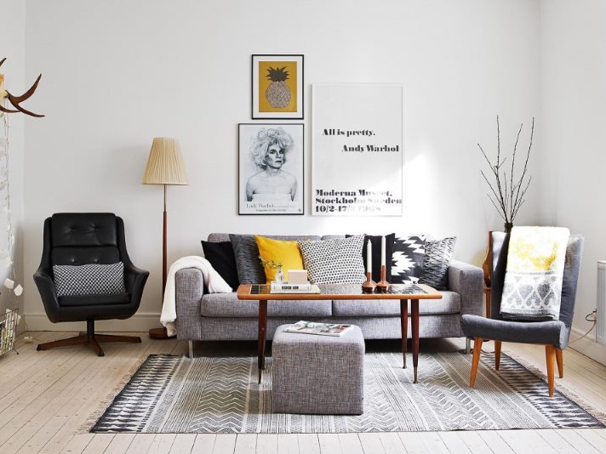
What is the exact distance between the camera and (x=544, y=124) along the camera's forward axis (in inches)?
189

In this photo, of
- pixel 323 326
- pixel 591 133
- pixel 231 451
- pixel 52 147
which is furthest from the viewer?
pixel 52 147

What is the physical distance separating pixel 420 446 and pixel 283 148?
2.83 m

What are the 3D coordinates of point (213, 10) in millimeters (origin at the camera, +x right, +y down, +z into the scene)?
(-724, -1745, 4737)

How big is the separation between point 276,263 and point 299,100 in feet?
4.72

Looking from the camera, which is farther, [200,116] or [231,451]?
[200,116]

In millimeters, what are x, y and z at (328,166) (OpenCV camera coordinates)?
(210, -494, 4775)

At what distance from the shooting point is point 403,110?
15.7ft

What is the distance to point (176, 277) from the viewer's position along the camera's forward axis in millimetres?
3881

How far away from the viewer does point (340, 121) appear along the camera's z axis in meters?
4.78

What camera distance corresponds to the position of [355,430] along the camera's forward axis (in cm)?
266

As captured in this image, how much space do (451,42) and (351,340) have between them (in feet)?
9.82

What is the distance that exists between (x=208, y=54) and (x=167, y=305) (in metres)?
2.11

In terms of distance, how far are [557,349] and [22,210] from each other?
4.02 metres

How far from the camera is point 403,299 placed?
11.2ft

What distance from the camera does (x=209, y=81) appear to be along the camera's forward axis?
4.74m

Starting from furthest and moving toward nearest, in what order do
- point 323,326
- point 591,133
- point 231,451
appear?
point 591,133 → point 323,326 → point 231,451

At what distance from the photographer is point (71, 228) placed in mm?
4425

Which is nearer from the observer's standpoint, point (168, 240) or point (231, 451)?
point (231, 451)

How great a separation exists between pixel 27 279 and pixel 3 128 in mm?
1221

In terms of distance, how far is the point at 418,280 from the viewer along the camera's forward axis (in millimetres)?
4244

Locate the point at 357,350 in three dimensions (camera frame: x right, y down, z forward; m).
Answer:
(0.26, 0.60, 2.84)

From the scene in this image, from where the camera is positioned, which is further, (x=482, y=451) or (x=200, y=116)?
(x=200, y=116)
